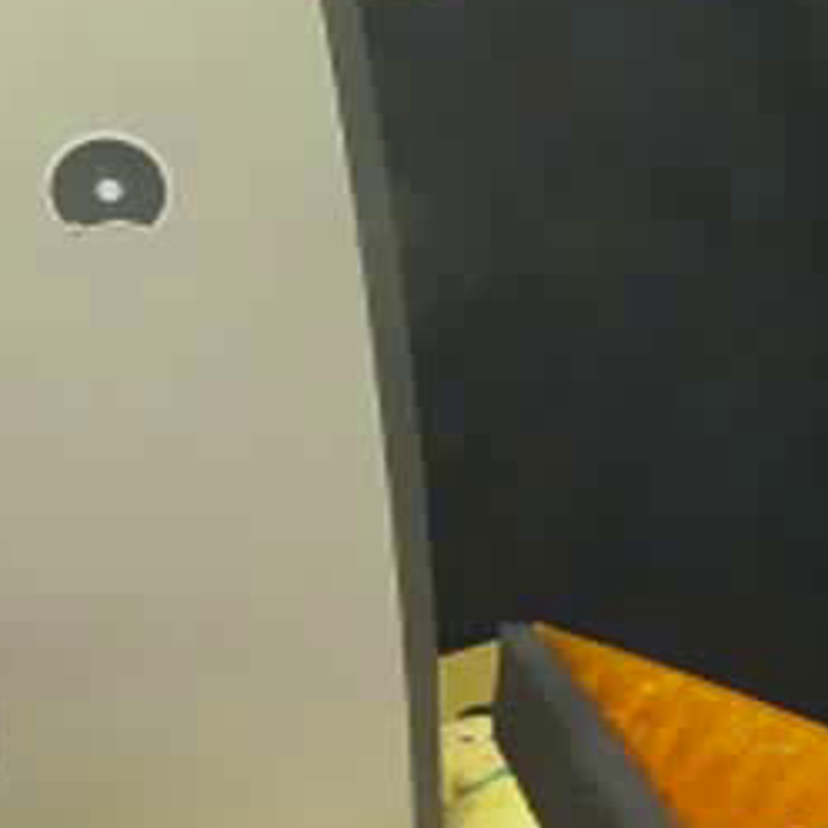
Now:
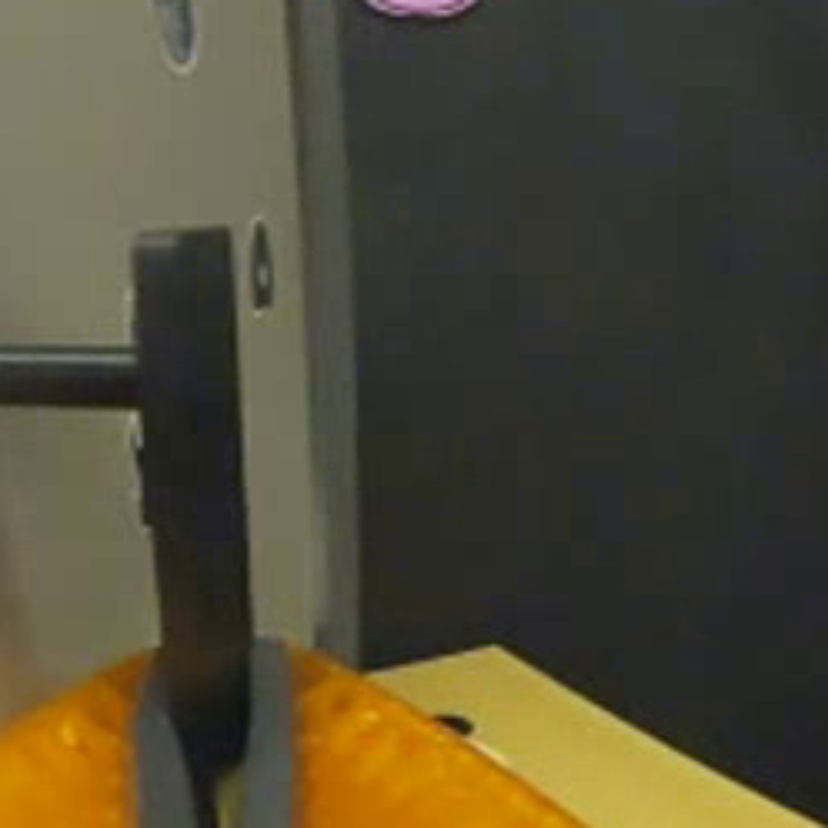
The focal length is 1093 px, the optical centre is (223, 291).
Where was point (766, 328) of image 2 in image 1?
[759, 279]
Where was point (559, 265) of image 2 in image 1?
[547, 226]
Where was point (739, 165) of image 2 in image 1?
[715, 118]
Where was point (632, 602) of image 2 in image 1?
[653, 568]
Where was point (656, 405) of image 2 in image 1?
[657, 364]
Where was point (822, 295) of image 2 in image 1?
[813, 241]
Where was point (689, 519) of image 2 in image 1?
[701, 478]
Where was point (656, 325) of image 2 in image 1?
[649, 282]
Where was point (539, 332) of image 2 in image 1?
[534, 295]
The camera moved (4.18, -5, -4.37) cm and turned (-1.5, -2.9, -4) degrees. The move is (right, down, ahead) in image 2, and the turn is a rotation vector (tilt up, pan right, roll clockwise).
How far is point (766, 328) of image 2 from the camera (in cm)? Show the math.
Same point in image 1: (759, 279)
Lens distortion: too large to triangulate
Estimated depth ≈ 117.4 cm
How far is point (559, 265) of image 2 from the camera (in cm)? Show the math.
Same point in image 1: (547, 226)
Lens distortion: too large to triangulate
Estimated depth ≈ 115.6 cm
